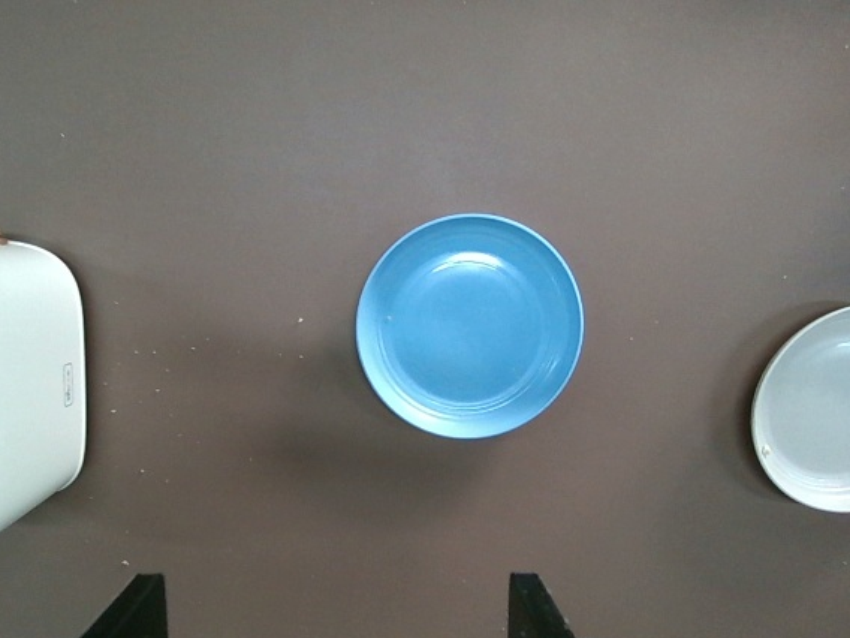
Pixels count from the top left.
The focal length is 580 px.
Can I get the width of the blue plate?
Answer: Approximately 19.7 cm
